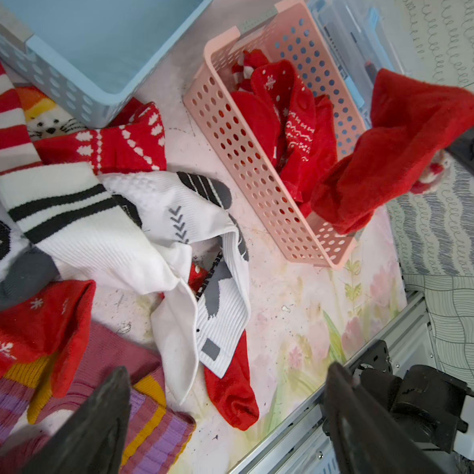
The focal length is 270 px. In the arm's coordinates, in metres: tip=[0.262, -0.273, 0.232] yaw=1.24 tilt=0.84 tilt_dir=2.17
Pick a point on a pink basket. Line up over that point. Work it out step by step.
Pink basket: at (285, 35)
Spot straight below the gripper: (111, 314)
Gap right in the image ≈ 0.209 m
Gap up in the image ≈ 0.365 m
Image right, in the arm's axes = (cos(yaw), sin(yaw)) = (cos(1.24), sin(1.24)) = (0.325, 0.946)
Image up, in the arm's axes = (-sin(yaw), cos(yaw)) = (-0.946, 0.325)
Move = gap right × image right + gap up × image up = 0.209 × (0.325, 0.946) + 0.365 × (-0.946, 0.325) = (-0.277, 0.316) m
New position = tip + move = (0.262, -0.273) + (-0.277, 0.316) = (-0.015, 0.043) m
Length of the move = √((-0.277)² + 0.316²) = 0.420 m
Already lined up (within 0.02 m)? 0.420 ≥ 0.02, so no
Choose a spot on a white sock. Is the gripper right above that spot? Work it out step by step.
White sock: at (187, 218)
Spot straight below the gripper: (111, 314)
Gap right in the image ≈ 0.061 m
Gap up in the image ≈ 0.092 m
Image right, in the arm's axes = (cos(yaw), sin(yaw)) = (cos(1.24), sin(1.24)) = (0.325, 0.946)
Image up, in the arm's axes = (-sin(yaw), cos(yaw)) = (-0.946, 0.325)
Move = gap right × image right + gap up × image up = 0.061 × (0.325, 0.946) + 0.092 × (-0.946, 0.325) = (-0.067, 0.088) m
New position = tip + move = (0.262, -0.273) + (-0.067, 0.088) = (0.195, -0.185) m
Length of the move = √((-0.067)² + 0.088²) = 0.111 m
Lined up (within 0.02 m)? 0.111 ≥ 0.02, so no
